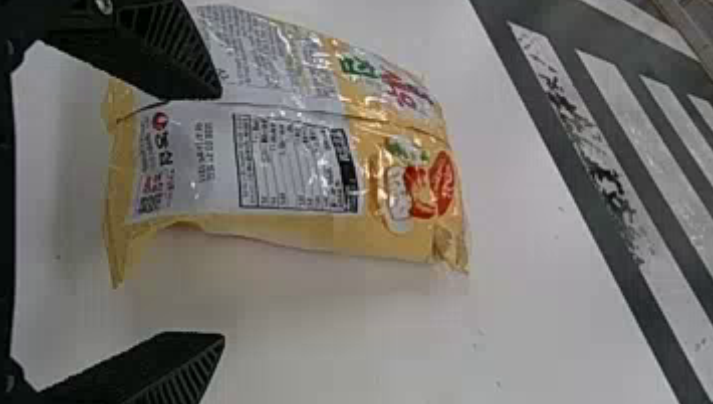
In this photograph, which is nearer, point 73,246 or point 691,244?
point 73,246

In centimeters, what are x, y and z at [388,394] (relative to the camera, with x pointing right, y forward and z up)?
(1.9, 25.3, -11.4)

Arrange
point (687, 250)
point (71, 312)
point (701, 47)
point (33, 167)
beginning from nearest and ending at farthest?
point (71, 312) → point (33, 167) → point (687, 250) → point (701, 47)

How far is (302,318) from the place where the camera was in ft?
0.830

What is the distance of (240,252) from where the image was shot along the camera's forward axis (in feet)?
0.839

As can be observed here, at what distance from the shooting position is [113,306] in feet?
0.697

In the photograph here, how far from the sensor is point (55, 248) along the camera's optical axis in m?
0.214

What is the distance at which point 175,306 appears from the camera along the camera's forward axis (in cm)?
22.5

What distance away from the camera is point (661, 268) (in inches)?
81.01

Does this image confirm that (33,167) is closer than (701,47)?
Yes

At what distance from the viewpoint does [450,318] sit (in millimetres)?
305

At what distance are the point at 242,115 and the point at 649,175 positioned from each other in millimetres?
2980

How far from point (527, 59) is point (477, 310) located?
100.74 inches

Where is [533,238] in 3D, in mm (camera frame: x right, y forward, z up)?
(166, 400, -34)

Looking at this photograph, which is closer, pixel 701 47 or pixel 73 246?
pixel 73 246

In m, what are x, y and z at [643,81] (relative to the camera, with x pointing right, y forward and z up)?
(2.392, 3.504, 1.006)

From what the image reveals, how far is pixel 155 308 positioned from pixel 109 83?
0.129m

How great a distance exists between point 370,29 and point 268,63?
22.4cm

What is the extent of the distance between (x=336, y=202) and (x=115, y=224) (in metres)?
0.102

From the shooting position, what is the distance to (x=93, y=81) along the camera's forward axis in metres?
0.272

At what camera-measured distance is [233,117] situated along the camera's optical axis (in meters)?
0.229

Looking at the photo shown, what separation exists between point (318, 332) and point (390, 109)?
148mm

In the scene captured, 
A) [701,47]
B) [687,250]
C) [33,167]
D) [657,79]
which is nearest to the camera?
[33,167]
